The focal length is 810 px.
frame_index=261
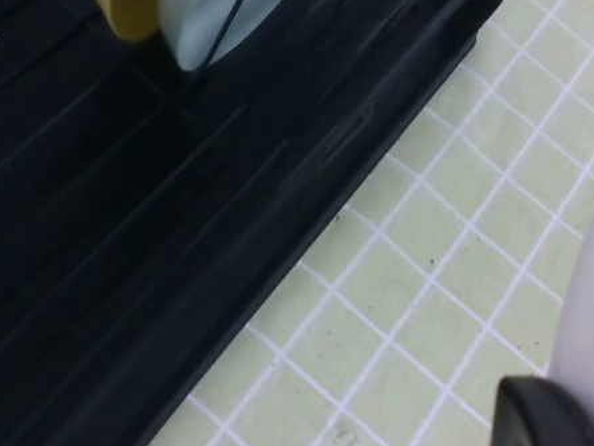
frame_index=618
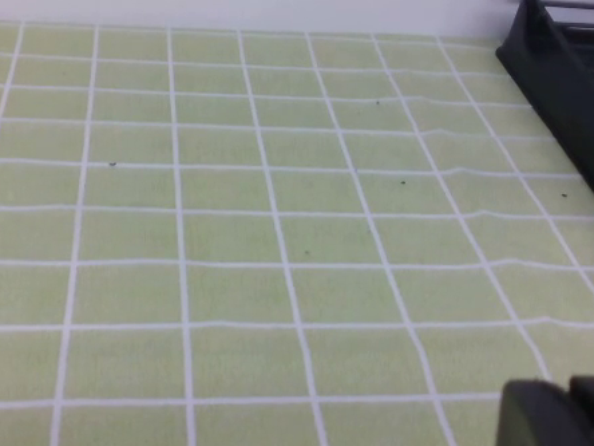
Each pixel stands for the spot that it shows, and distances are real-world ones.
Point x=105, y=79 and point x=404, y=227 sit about 21.2 centimetres from each other.
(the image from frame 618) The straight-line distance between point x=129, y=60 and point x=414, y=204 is 21.3 centimetres.
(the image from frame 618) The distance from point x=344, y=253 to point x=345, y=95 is 15.2 centimetres.
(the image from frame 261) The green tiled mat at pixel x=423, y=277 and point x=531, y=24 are 22.4 centimetres apart.
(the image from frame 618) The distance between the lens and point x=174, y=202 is 39.3 centimetres.
